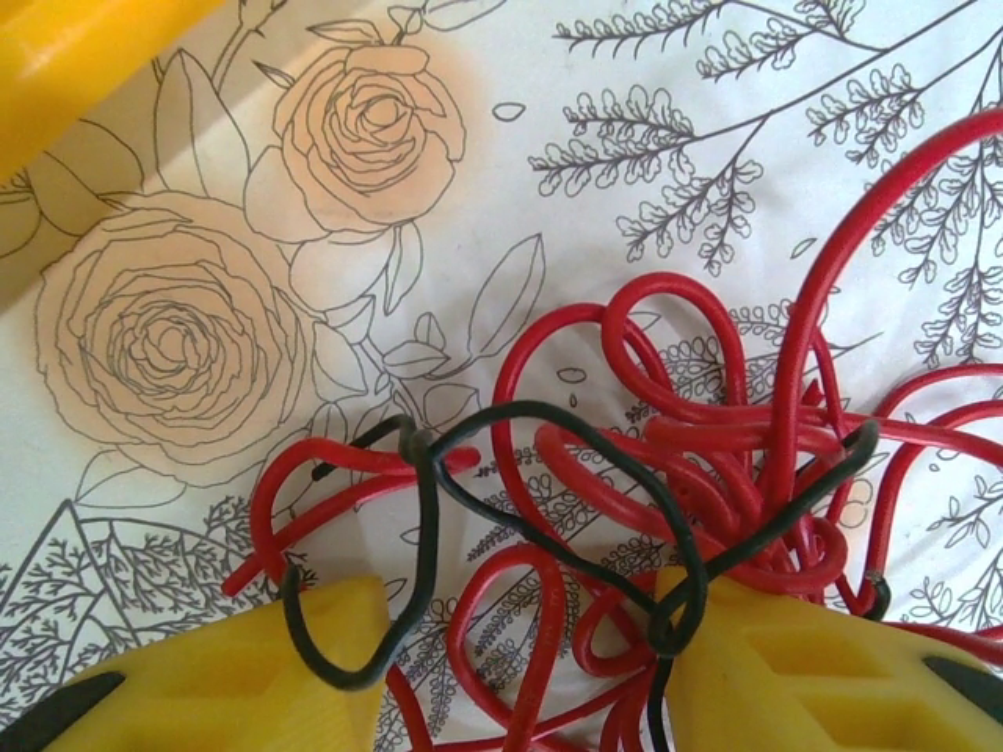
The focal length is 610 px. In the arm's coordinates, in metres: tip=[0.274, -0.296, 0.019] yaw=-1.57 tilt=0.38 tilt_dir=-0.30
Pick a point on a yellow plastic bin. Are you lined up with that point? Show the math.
Yellow plastic bin: at (68, 50)
Spot straight below the gripper: (514, 586)
Error right in the picture ≈ -0.043 m
Error up in the picture ≈ 0.068 m
Picture right, in the arm's axes = (cos(yaw), sin(yaw)) = (cos(-1.57), sin(-1.57)) = (0.001, -1.000)
Picture up, in the arm's axes = (-sin(yaw), cos(yaw)) = (1.000, 0.001)
Move = error right × picture right + error up × picture up = -0.043 × (0.001, -1.000) + 0.068 × (1.000, 0.001) = (0.068, 0.043) m
Target = tip + move = (0.274, -0.296) + (0.068, 0.043) = (0.342, -0.253) m
Distance to move = √(0.068² + 0.043²) = 0.080 m
Lined up (within 0.02 m)? 0.080 ≥ 0.02, so no
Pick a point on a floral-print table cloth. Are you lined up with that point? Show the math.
Floral-print table cloth: at (301, 235)
Spot straight below the gripper: (514, 586)
Error right in the picture ≈ -0.030 m
Error up in the picture ≈ 0.056 m
Picture right, in the arm's axes = (cos(yaw), sin(yaw)) = (cos(-1.57), sin(-1.57)) = (0.001, -1.000)
Picture up, in the arm's axes = (-sin(yaw), cos(yaw)) = (1.000, 0.001)
Move = error right × picture right + error up × picture up = -0.030 × (0.001, -1.000) + 0.056 × (1.000, 0.001) = (0.056, 0.030) m
Target = tip + move = (0.274, -0.296) + (0.056, 0.030) = (0.330, -0.266) m
Distance to move = √(0.056² + 0.030²) = 0.064 m
Lined up (within 0.02 m)? 0.064 ≥ 0.02, so no
